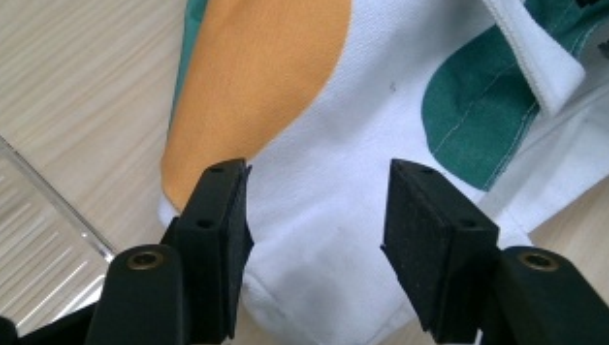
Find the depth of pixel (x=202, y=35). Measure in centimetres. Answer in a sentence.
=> The camera sees pixel (x=202, y=35) at a depth of 16.3 centimetres.
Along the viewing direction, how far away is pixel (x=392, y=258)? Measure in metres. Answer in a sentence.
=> Pixel (x=392, y=258) appears at a camera distance of 0.108 metres.
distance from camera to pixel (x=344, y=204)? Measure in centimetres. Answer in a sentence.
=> The camera sees pixel (x=344, y=204) at a depth of 15.1 centimetres.
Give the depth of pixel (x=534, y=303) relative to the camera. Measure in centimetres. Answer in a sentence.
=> Along the camera's viewing axis, pixel (x=534, y=303) is 6.2 centimetres out.
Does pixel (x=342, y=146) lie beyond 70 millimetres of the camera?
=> Yes
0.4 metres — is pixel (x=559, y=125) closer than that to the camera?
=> Yes
